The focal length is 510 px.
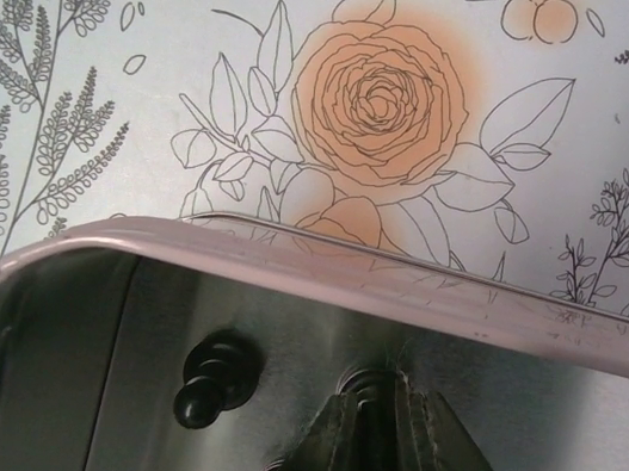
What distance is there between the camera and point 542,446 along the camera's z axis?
0.113 meters

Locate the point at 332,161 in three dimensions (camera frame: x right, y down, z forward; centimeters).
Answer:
(0.4, -1.7, 11.5)

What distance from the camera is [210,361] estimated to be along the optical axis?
106 mm

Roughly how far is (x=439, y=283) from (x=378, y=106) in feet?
0.136

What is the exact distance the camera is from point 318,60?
0.114m

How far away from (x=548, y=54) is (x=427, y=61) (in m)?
0.027

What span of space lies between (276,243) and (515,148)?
5.8 centimetres

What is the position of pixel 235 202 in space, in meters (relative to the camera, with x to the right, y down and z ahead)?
(-0.017, -0.007, 0.118)

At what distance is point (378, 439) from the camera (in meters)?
0.090

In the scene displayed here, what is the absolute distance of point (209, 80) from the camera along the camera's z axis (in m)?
0.116

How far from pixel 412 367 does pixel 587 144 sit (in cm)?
6.5

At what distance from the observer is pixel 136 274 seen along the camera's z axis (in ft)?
0.380

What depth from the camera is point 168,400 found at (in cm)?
11.8

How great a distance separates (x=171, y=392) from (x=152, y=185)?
4.6 cm

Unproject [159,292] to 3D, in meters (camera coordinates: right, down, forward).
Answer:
(-0.033, 0.012, 0.116)

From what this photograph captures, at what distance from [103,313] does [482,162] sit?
0.286 feet

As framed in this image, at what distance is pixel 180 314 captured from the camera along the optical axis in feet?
0.380

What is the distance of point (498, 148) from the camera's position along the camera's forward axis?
0.112 meters
